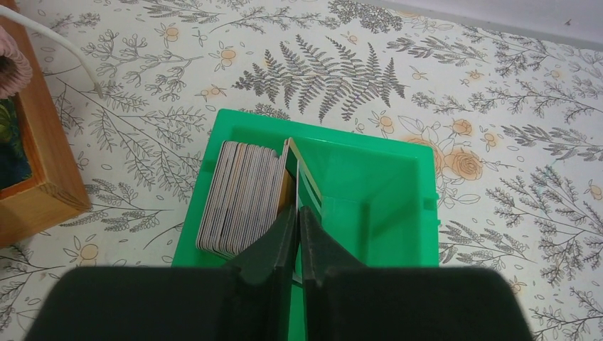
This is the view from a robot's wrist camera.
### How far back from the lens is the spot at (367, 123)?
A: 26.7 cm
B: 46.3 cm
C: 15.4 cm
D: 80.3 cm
A

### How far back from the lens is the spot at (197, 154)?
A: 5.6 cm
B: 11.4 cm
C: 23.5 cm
C

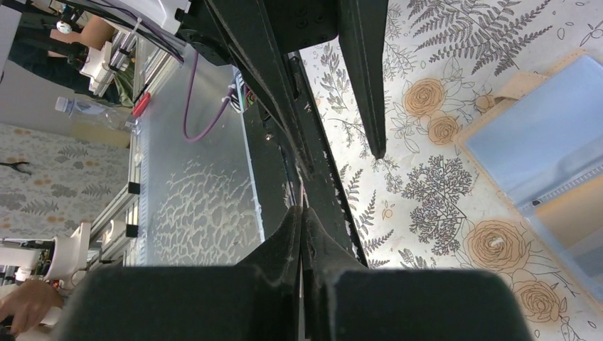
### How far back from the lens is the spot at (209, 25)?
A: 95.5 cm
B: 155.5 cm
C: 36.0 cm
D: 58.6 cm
C

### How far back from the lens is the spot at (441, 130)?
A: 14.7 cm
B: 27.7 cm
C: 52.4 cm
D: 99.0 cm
B

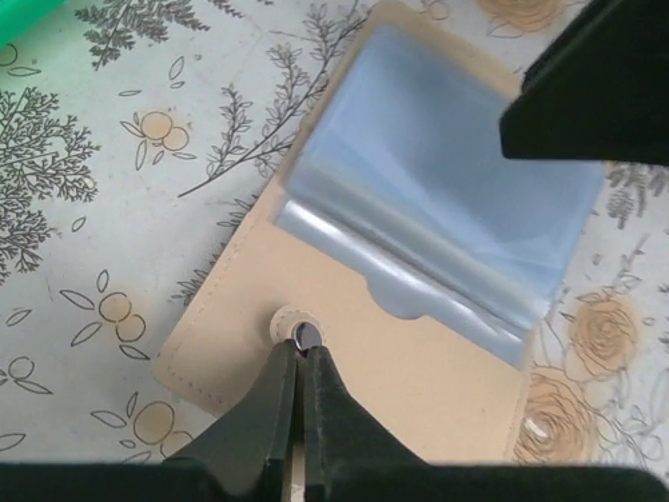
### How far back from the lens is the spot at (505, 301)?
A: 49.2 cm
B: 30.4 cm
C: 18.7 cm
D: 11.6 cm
C

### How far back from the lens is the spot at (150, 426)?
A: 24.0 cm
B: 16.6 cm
B

